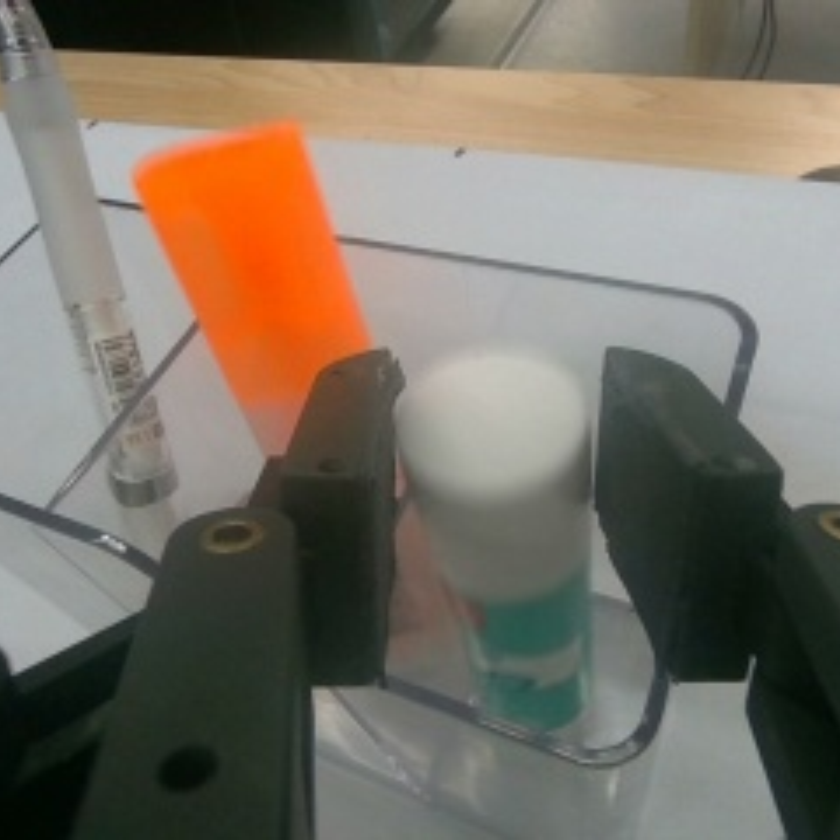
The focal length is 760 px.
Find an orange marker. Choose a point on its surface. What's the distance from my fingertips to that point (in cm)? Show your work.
Where the fingertips would meet: at (503, 464), depth ~ 11.2 cm
Orange marker: at (229, 194), depth ~ 10.8 cm
Ahead = object depth - fingertip depth = 10.8 - 11.2 = -0.4 cm
Right of the fingertips ~ -3.9 cm
Down from the fingertips ~ -3.9 cm
Straight-line distance = sqrt(ahead**2 + right**2 + down**2) = sqrt((-0.4)**2 + (-3.9)**2 + (-3.9)**2) = 5.5 cm
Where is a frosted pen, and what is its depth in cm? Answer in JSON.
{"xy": [33, 92], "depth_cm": 12.9}
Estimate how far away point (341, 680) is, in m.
0.081
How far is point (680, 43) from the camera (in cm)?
164.4
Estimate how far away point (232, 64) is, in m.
0.447
